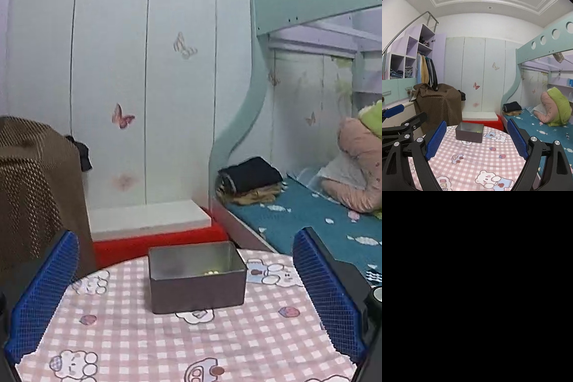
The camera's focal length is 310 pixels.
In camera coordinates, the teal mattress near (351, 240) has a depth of 1.20 m.
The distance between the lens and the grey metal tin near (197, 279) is 0.43 m.
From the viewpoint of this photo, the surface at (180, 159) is 1.76 m away.
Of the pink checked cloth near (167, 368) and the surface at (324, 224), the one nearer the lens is the pink checked cloth near (167, 368).
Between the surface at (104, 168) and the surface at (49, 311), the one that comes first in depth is the surface at (49, 311).
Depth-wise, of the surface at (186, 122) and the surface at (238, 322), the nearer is the surface at (238, 322).
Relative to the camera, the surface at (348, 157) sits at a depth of 1.59 m.
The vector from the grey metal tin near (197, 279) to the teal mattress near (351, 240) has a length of 1.03 m.
